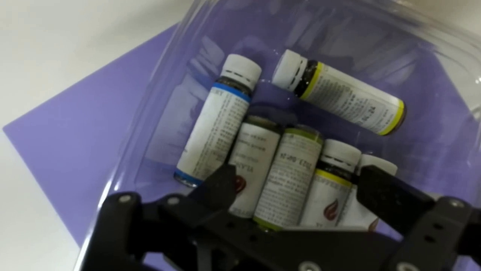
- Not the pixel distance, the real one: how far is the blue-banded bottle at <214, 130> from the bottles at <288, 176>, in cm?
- That's roughly 4.8 cm.
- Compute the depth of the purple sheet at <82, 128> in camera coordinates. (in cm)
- About 17.0 cm from the camera.
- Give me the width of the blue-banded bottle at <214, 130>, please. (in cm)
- Probably around 2.3 cm.
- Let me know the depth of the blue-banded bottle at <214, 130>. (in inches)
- About 5.9 in from the camera.
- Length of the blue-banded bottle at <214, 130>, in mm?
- Around 78 mm, longest side.
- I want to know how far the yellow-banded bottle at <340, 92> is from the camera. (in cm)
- Estimated at 15.8 cm.
